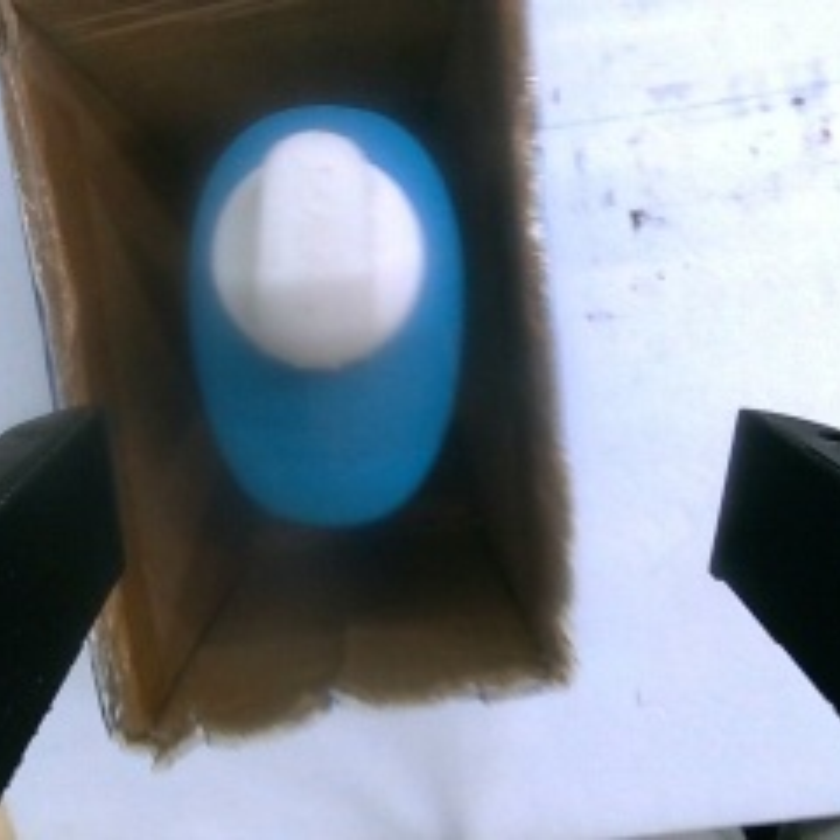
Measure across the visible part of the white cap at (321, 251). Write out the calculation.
Real span ~ 3.2 cm
Opposite edges: (243, 330), (391, 182)
Apparent span = sqrt((391 - 243)**2 + (330 - 182)**2) = 209 px
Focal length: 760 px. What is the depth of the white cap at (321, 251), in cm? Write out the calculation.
Depth = focal length * real span / apparent span = 760 * 3.2 / 209 = 11.6 cm
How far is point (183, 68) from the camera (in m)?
0.176
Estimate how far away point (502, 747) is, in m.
0.315
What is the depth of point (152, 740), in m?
0.152
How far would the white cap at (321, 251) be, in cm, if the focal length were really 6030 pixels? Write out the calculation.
Depth = focal length * real span / apparent span = 6030 * 3.2 / 209 = 92.3 cm
